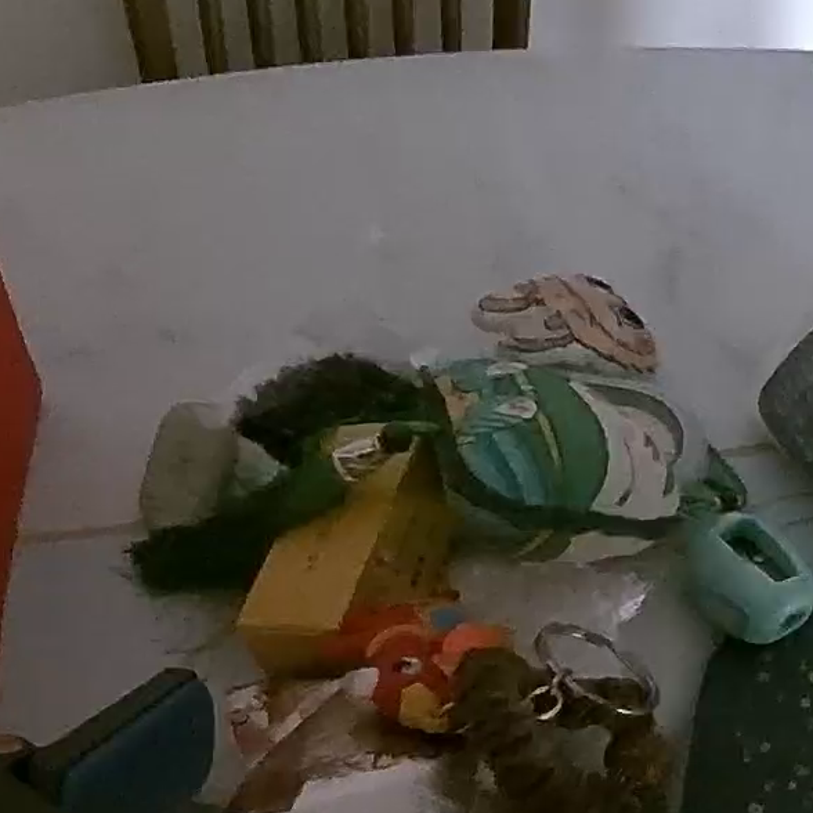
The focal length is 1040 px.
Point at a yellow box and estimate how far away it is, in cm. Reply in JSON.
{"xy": [347, 559], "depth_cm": 23.8}
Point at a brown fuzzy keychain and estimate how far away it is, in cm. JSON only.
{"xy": [568, 768], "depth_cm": 18.0}
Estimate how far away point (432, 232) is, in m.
0.396
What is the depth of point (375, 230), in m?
0.398
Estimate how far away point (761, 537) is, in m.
0.270
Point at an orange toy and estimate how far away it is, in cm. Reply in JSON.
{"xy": [418, 665], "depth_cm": 19.5}
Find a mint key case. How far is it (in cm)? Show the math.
Position in the image: (751, 571)
Opposite edges: (699, 613), (778, 535)
Span in pixels = √((778 - 699)² + (613 - 535)²) = 111 px
Actual span ≈ 3.0 cm
Depth = focal length · actual span / span in pixels = 1040 · 3.0 / 111 = 28.1 cm
